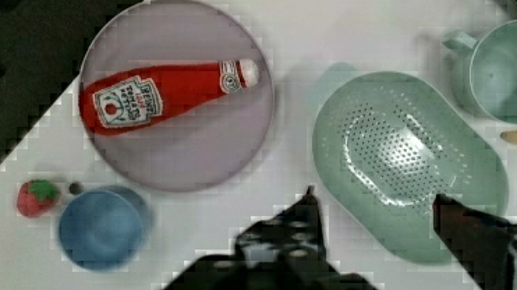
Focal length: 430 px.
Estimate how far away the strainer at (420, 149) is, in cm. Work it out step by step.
Physical span ≈ 17.9 cm
Edges: (354, 216), (456, 113)
Apparent span = √((456 - 354)² + (216 - 113)²) = 145 px
Distance from the camera = focal length × physical span / apparent span = 430 × 17.9 / 145 = 53.1 cm
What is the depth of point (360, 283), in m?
0.088
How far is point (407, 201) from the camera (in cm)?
55.1
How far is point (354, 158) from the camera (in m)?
0.553
